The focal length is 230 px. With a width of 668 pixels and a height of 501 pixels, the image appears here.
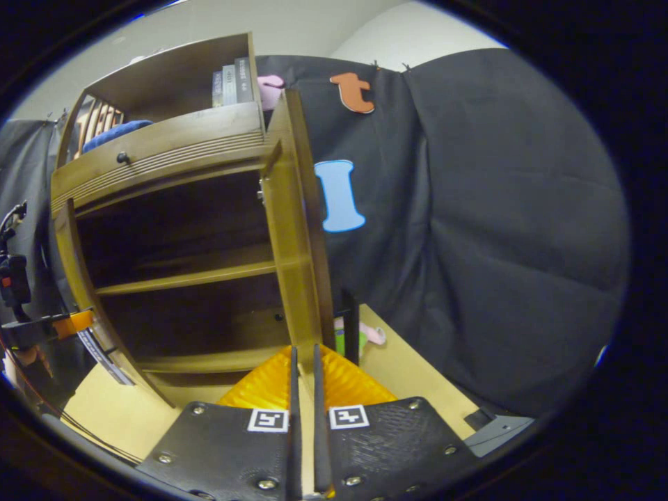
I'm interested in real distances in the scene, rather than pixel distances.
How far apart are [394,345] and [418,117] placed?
3.571ft

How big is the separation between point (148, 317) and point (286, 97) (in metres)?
0.791

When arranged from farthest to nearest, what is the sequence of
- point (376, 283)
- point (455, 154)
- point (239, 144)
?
point (376, 283) → point (455, 154) → point (239, 144)

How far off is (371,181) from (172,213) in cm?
73.0

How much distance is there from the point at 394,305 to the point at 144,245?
109.3cm

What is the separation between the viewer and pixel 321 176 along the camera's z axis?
2.637ft

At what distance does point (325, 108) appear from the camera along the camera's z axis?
745 mm

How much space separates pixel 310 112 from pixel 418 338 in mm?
1446

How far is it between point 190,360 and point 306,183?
53.4 centimetres

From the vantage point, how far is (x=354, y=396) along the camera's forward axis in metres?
0.080

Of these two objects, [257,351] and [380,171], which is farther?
[380,171]

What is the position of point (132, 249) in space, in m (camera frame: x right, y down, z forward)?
(-0.604, -0.009, 0.472)

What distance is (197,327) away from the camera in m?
0.537

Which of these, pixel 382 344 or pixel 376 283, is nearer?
pixel 382 344

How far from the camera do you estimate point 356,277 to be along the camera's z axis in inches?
37.32

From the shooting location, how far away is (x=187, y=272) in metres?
0.378

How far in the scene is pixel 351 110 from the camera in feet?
2.532

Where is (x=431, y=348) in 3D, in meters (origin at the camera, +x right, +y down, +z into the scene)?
(0.611, 0.646, 1.132)

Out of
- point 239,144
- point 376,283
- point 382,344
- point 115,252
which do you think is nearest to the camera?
point 239,144

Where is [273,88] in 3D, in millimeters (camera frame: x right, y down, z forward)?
(-202, -745, 650)

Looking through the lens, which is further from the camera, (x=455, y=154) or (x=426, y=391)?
(x=455, y=154)

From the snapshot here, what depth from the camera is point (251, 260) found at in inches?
16.95

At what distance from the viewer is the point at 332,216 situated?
844 mm
